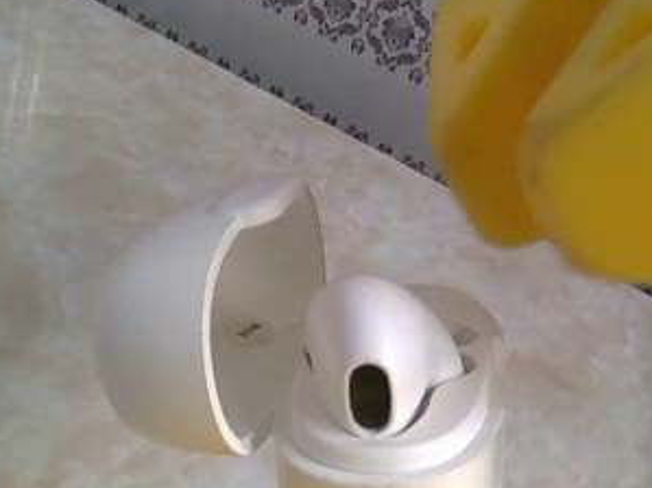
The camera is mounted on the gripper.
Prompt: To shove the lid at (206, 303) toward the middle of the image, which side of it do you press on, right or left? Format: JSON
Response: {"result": "left"}

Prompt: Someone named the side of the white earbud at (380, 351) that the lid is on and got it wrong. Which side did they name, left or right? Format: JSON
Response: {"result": "right"}

